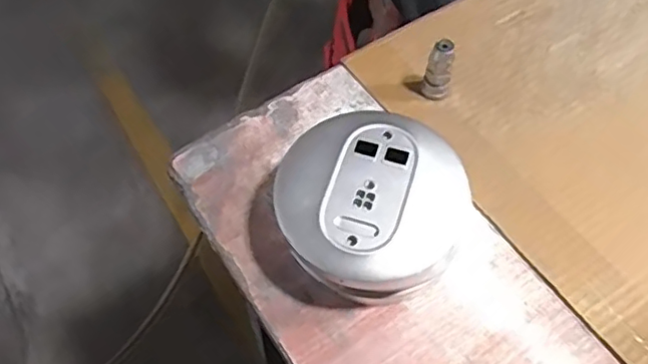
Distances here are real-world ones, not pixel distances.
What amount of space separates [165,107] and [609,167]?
0.96 m

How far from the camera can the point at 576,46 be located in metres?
0.58

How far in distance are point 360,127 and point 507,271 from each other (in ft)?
0.50

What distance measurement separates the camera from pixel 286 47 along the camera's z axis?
1603 mm

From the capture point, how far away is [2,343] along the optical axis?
3.631ft

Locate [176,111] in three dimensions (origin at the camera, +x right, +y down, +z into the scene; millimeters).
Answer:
(-315, -150, 1275)

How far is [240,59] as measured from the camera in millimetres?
1288

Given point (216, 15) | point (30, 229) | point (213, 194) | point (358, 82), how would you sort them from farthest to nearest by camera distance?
point (216, 15), point (30, 229), point (358, 82), point (213, 194)

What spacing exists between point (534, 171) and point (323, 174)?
18.5 cm

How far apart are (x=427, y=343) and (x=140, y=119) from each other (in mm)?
993

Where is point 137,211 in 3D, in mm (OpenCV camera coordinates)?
(-400, 62, 1280)

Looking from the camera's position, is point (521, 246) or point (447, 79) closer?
point (521, 246)

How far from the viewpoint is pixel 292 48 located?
5.316ft

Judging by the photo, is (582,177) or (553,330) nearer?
(553,330)

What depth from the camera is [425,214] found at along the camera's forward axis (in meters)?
0.42

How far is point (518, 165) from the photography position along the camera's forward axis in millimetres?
511

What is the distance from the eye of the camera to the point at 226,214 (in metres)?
0.49

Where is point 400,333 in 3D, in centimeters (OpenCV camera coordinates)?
(5.4, 10.8, 44.0)

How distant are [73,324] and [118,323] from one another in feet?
0.26

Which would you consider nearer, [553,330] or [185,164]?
[553,330]

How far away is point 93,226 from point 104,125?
222mm

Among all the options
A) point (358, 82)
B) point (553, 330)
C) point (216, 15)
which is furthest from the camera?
point (216, 15)

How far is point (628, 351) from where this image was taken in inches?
17.10
